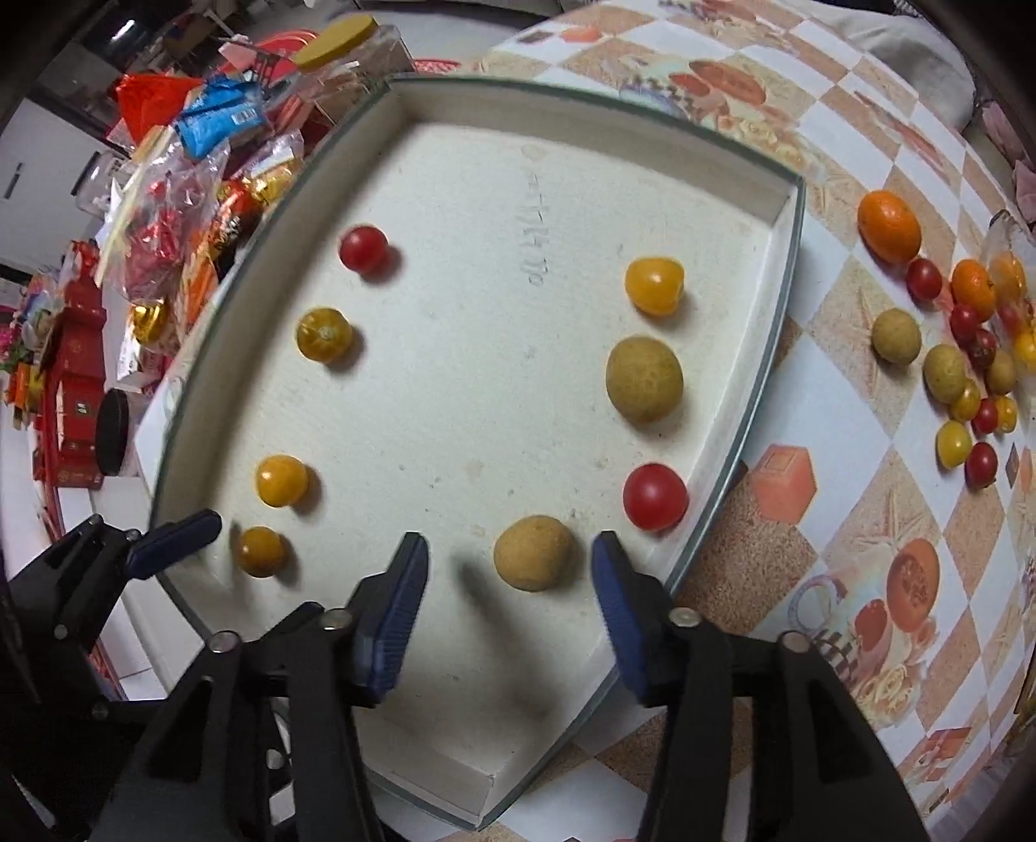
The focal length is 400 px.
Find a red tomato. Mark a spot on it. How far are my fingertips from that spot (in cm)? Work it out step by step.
Where the fingertips would meet: at (511, 552), depth ≈ 12.9 cm
Red tomato: at (654, 496), depth ≈ 11.6 cm
Ahead = object depth − fingertip depth = 11.6 − 12.9 = -1.3 cm
Right of the fingertips ≈ 4.4 cm
Down from the fingertips ≈ -2.0 cm
Straight-line distance = √(ahead² + right² + down²) = √((-1.3)² + 4.4² + (-2.0)²) = 5.0 cm
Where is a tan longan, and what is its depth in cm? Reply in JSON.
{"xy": [643, 377], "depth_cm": 11.3}
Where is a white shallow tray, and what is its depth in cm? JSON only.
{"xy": [454, 117], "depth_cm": 15.9}
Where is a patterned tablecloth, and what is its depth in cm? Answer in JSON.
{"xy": [810, 551], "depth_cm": 12.0}
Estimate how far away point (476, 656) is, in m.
0.139
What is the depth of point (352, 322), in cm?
15.9
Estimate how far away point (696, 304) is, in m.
0.135
